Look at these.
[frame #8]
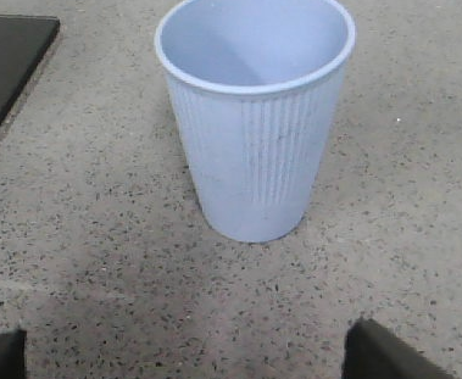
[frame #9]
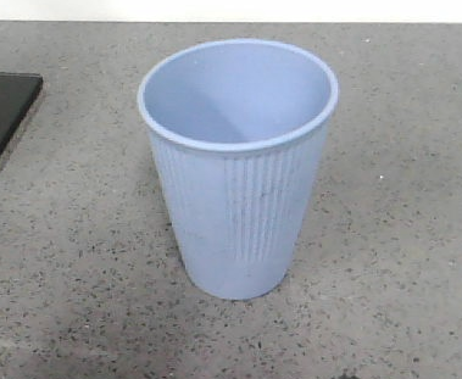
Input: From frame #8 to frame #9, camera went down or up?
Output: up
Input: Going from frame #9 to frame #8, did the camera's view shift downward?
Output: yes
